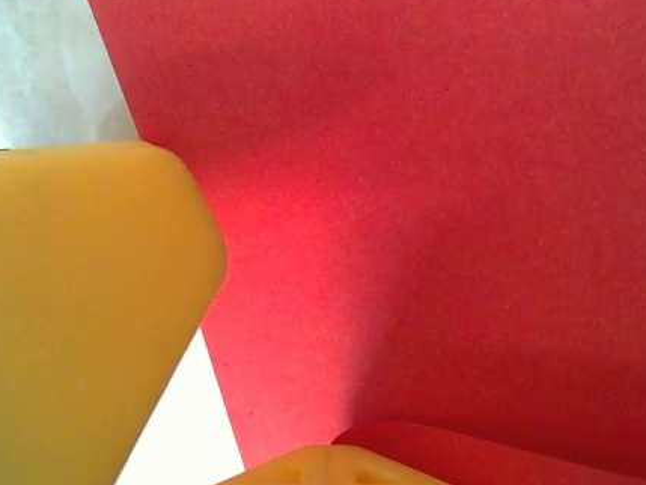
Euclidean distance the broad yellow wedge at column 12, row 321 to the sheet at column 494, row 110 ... 0.050 m
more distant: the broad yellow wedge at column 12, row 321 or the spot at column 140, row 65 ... the spot at column 140, row 65
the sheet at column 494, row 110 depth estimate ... 0.063 m
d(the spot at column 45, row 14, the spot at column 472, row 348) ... 0.107 m
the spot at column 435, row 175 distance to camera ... 0.070 m
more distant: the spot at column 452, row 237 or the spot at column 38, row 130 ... the spot at column 38, row 130
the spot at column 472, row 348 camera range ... 0.074 m
